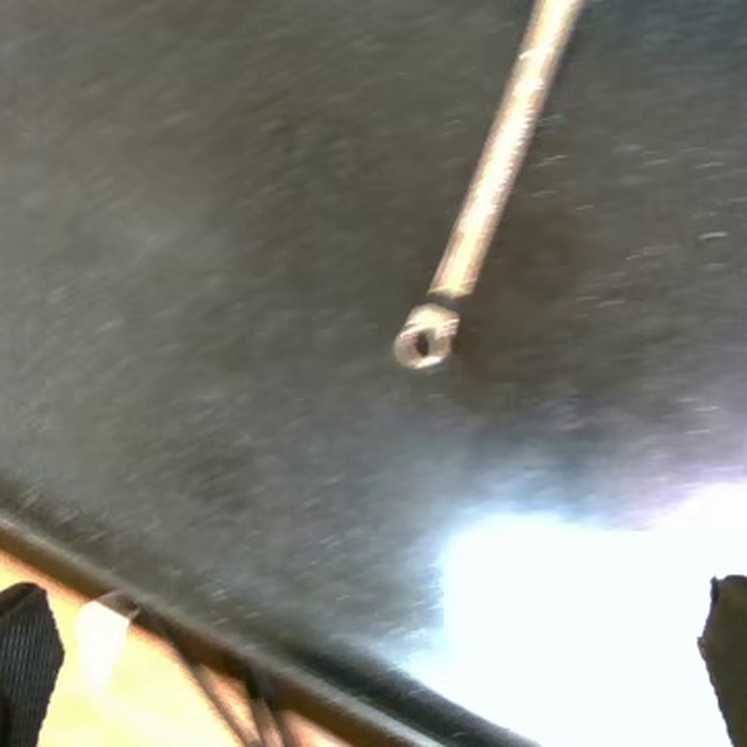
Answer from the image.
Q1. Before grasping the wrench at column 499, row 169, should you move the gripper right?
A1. yes

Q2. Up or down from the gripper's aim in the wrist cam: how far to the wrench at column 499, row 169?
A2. 2.5 centimeters up

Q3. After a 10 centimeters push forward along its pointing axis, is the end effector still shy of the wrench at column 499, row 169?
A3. yes

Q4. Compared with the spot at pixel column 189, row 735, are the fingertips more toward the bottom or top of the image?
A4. top

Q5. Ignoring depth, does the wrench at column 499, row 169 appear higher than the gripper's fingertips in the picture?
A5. yes

